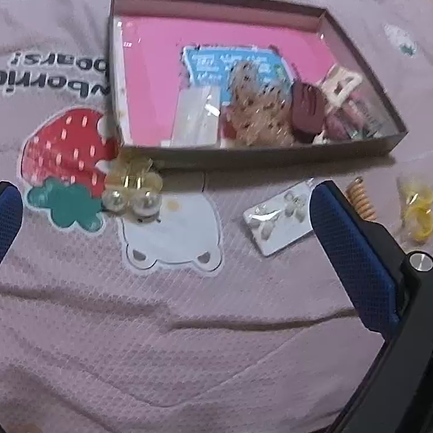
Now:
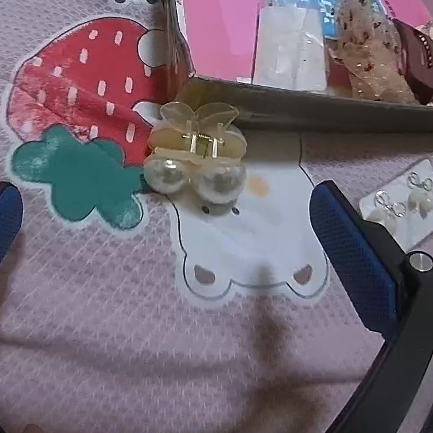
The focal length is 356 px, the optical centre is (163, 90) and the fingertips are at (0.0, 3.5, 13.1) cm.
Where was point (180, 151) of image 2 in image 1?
[119, 186]
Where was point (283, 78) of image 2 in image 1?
[189, 138]
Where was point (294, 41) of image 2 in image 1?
[198, 113]
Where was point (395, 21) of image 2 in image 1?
[294, 80]
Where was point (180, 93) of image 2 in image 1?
[119, 154]
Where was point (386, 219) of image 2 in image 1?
[264, 224]
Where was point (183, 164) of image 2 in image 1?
[122, 193]
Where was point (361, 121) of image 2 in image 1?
[250, 160]
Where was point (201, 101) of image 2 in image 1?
[131, 157]
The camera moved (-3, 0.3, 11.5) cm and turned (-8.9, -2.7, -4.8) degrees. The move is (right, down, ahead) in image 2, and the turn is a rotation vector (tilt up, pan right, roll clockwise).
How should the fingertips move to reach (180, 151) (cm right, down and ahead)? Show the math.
In image 1: (119, 186)
Lens distortion: too large to triangulate
Depth by eye ≈ 14.2 cm
Right of the camera = (x - centre x) × depth / focal length = (180 - 163) × 14.2 / 356 = 0.7 cm
Down from the camera = (y - centre y) × depth / focal length = (151 - 90) × 14.2 / 356 = 2.4 cm
Offset = (right, down, depth) - fingertips = (0.7, 2.4, 14.2) - (0.0, 3.5, 13.1) = (0.7, -1.1, 1.1) cm
Between the fingers? maybe
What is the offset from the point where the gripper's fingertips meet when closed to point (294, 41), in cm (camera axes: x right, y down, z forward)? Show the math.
In image 1: (198, 113)
Lens distortion: too large to triangulate
Depth by eye ≈ 19.4 cm
Right of the camera ≈ 7.6 cm
Down from the camera ≈ -2.8 cm
Offset = (right, down, depth) - fingertips = (7.6, -2.8, 19.4) - (0.0, 3.5, 13.1) = (7.6, -6.3, 6.3) cm
Between the fingers? no
